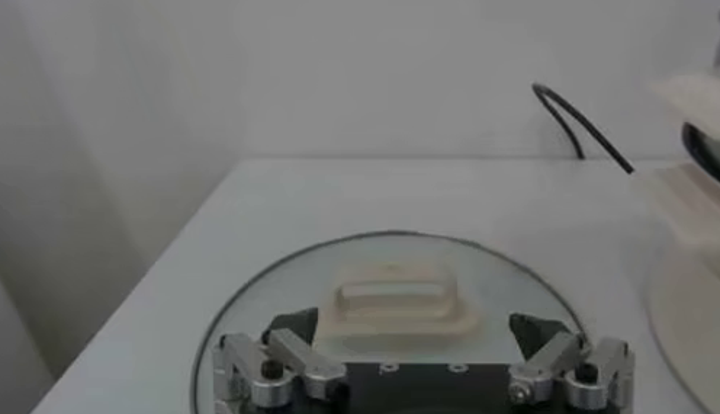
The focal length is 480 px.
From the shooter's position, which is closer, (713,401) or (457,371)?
(457,371)

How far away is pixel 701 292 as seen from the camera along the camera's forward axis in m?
0.273

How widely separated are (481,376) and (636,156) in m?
0.557

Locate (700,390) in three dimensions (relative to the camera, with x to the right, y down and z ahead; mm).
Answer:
(207, 111, 275)

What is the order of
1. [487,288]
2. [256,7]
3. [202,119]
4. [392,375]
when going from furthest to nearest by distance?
[202,119]
[256,7]
[487,288]
[392,375]

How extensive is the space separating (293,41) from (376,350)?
15.34 inches

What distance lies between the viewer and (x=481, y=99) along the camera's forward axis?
0.574m

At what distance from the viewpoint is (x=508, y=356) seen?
0.325 m

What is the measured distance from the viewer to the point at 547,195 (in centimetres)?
51.6

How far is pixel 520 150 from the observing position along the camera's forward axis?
598 mm

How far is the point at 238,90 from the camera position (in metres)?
0.601

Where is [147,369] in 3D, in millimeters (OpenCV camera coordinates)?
(-151, 115, 348)

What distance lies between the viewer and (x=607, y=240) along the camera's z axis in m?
0.439

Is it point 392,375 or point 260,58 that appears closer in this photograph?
point 392,375

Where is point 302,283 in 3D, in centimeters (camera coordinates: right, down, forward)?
(-4.8, 6.5, 40.6)

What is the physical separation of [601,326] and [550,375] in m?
0.235

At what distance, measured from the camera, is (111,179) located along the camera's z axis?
68.1 centimetres

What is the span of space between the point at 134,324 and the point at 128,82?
350 millimetres

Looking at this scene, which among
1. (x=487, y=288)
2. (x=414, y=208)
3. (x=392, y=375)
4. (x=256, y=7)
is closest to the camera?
(x=392, y=375)

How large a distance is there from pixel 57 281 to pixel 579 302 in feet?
2.543

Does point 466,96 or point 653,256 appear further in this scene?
point 466,96

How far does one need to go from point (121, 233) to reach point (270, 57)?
14.14 inches

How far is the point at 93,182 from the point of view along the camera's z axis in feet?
2.253
